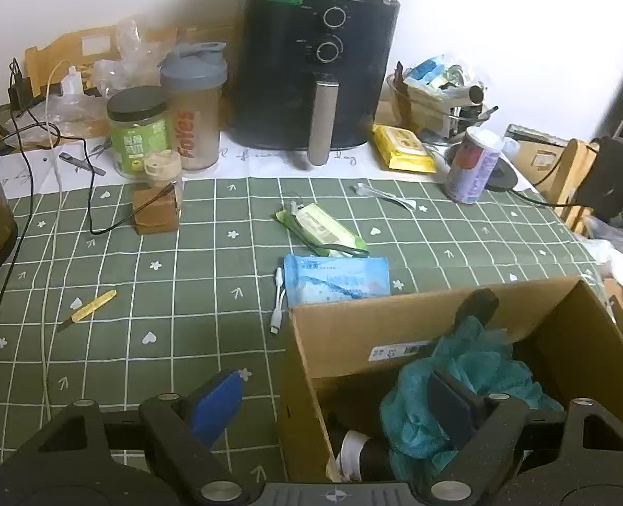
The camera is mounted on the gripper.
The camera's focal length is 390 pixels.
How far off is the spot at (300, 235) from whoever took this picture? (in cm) 50.2 centimeters
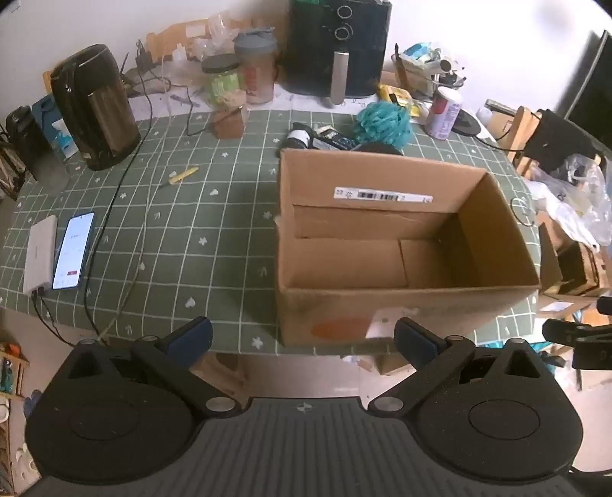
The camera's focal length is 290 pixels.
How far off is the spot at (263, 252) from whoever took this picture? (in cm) 41.5 centimeters
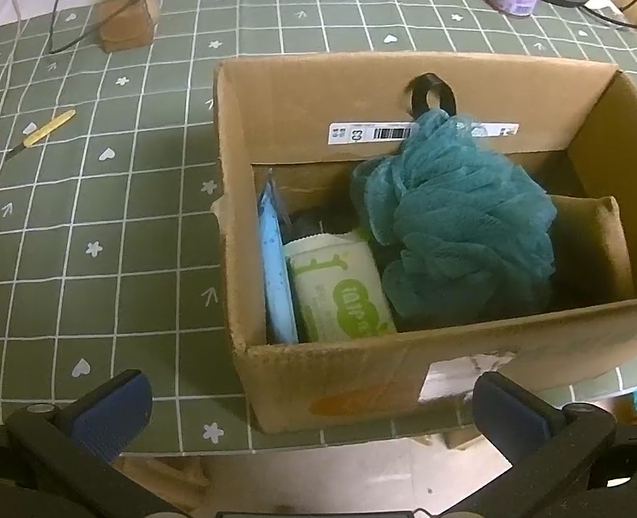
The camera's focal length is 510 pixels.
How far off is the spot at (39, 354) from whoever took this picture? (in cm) 33.9 centimeters
